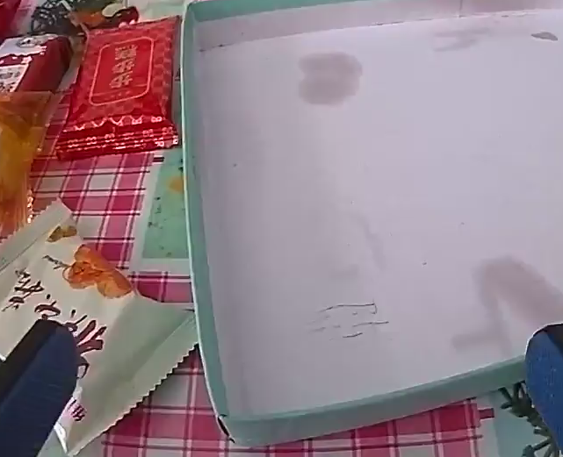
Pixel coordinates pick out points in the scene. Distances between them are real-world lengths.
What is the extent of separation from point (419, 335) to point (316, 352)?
3.5 cm

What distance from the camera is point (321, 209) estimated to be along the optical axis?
0.217m

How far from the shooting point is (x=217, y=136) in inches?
9.76

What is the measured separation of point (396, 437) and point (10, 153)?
190 mm

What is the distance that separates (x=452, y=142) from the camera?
23.5cm

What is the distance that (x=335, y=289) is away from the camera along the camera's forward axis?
19.4 cm

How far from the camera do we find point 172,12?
1.067 ft

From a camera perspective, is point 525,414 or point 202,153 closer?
point 525,414

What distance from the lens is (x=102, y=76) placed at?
0.272 m

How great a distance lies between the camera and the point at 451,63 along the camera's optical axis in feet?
0.898

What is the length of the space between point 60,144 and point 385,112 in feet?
0.518

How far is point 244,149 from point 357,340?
104mm

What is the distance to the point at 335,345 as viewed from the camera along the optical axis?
180 millimetres

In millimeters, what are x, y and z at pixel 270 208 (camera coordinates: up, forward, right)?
(8, 219, -5)

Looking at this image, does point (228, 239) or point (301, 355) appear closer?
point (301, 355)

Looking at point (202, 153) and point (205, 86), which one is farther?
point (205, 86)

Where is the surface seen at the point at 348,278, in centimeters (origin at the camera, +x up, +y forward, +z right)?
(-1.8, 19.6, 2.4)

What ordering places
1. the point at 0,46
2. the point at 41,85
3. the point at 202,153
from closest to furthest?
the point at 202,153 → the point at 41,85 → the point at 0,46

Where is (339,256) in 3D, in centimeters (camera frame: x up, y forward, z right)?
(-1.1, 20.2, 2.2)

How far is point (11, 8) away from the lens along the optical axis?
294mm

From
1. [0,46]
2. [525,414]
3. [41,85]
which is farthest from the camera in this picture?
[0,46]

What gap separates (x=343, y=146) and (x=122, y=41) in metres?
0.152

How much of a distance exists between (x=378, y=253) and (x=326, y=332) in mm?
38
